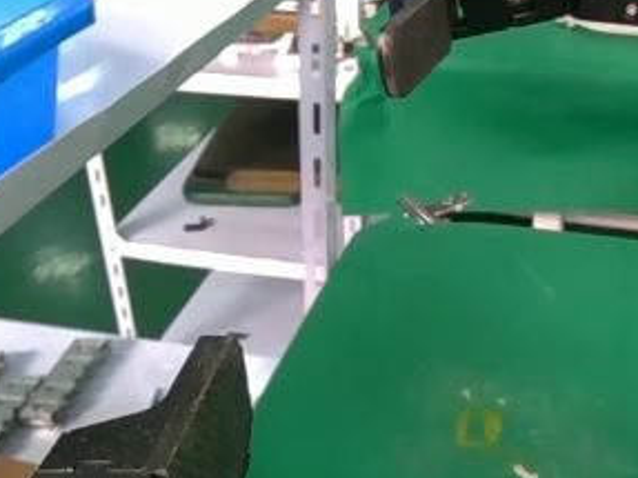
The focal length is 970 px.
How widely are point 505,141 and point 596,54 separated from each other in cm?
19.0

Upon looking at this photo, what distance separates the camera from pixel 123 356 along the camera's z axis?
0.953 meters

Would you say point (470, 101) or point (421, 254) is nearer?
point (421, 254)

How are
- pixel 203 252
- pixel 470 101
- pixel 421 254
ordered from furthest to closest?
pixel 203 252 > pixel 470 101 > pixel 421 254

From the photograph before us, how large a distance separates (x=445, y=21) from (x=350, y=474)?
0.415m

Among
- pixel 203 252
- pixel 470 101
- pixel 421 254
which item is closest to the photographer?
pixel 421 254

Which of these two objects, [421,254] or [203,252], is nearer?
[421,254]

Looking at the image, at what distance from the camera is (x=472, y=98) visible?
1.450 metres

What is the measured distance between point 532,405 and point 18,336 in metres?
0.528

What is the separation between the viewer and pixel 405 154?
149.6 cm

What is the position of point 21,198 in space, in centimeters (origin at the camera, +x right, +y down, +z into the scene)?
(-12.3, -1.6, 43.7)

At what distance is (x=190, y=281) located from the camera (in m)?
2.295

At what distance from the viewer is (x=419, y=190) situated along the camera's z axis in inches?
60.22

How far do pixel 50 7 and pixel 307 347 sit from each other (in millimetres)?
421

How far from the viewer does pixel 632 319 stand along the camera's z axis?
0.802m

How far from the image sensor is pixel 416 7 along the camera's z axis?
0.313 m

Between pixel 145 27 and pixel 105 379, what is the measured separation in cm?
42.0

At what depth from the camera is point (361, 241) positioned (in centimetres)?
93.8

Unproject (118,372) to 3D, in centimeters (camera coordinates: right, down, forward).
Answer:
(-18.0, 12.5, 93.2)

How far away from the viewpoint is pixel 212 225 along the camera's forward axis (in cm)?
189.4

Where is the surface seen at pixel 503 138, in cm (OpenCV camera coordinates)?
(28.8, -15.5, 148.7)

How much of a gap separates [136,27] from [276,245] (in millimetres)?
1227
